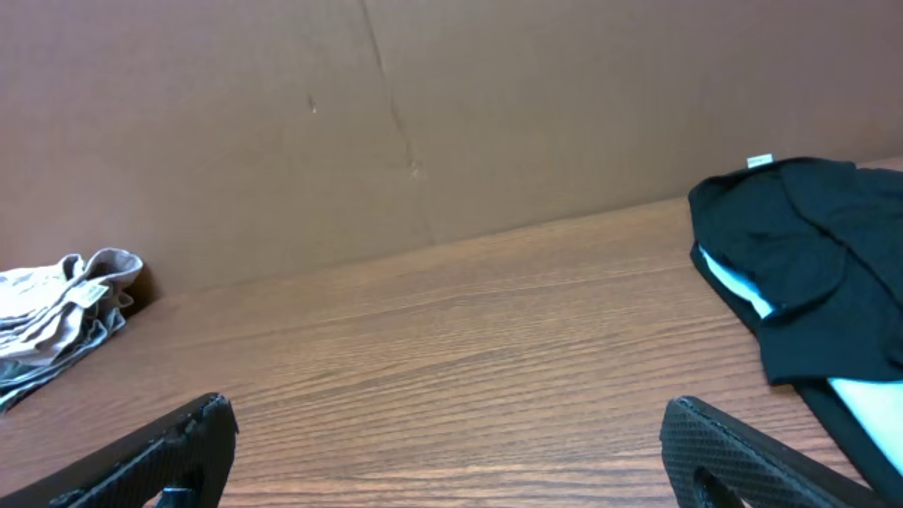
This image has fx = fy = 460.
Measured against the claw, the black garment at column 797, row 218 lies right.
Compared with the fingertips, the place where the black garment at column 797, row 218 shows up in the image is higher.
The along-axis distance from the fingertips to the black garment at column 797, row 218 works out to 30.2 centimetres.
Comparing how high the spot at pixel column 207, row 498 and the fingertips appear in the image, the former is lower.
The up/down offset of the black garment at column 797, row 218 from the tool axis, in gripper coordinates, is 6.6 centimetres down.
